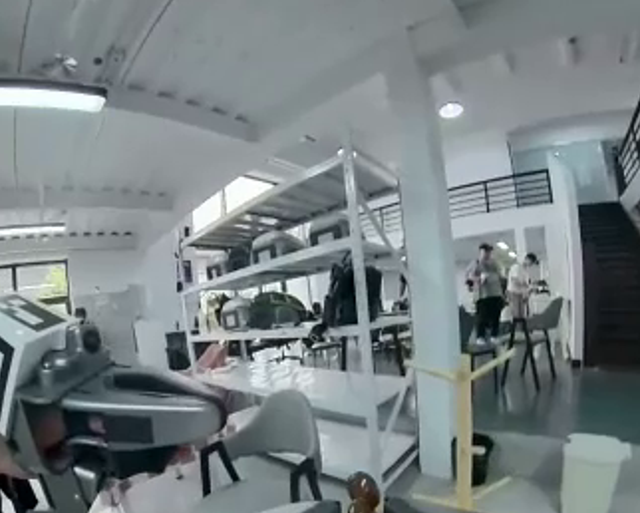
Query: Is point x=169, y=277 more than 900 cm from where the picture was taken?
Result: no
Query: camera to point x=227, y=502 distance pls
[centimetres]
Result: The camera is 89.5 cm from point x=227, y=502.
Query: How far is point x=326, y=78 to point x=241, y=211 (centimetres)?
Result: Estimated: 121.5 cm.
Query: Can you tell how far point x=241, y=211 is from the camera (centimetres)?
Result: Close to 212.6 cm.
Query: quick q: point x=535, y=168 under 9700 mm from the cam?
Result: yes
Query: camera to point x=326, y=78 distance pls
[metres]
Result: Roughly 2.315 m.
